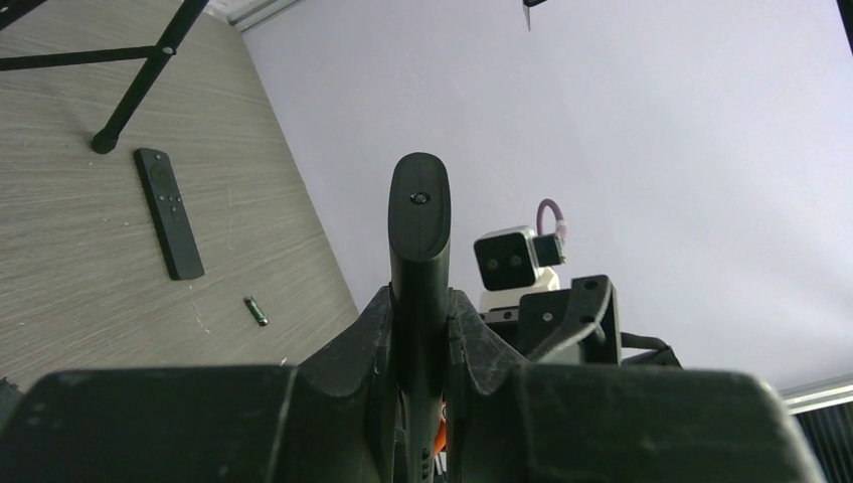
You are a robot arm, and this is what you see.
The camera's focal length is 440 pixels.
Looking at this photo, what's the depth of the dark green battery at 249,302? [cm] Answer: about 55.6 centimetres
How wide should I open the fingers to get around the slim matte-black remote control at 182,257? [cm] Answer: about 3.4 centimetres
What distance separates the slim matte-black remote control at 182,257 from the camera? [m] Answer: about 0.467 metres
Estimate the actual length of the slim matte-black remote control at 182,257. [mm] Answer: about 150 millimetres
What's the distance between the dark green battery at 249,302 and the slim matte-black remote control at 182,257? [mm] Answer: about 114 millimetres
